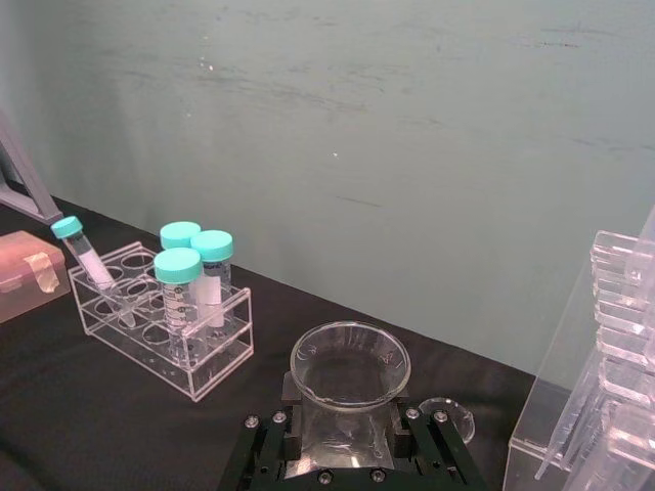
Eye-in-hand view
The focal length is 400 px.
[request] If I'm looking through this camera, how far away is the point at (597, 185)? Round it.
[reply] 59 centimetres.
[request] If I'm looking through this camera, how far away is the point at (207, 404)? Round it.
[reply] 33 centimetres.
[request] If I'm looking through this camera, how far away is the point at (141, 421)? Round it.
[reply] 31 centimetres.
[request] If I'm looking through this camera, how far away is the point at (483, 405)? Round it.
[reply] 34 centimetres.
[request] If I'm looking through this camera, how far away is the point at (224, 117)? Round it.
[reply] 90 centimetres.
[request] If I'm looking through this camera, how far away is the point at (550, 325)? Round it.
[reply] 72 centimetres.
